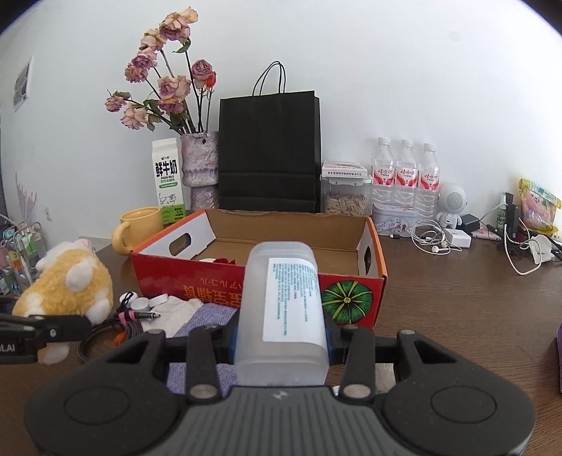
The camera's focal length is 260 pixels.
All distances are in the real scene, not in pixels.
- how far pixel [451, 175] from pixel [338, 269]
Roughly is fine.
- Approx. 0.47 meters
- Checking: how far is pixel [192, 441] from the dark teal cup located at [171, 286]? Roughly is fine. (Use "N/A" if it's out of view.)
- N/A
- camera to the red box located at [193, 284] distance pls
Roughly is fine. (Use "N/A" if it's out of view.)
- Approx. 0.31 meters
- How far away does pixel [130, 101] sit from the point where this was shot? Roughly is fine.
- Approx. 0.57 meters
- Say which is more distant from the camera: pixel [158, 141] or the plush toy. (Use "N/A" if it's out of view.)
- Pixel [158, 141]
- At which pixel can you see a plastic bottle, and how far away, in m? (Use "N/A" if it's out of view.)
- [285, 309], 0.11 meters
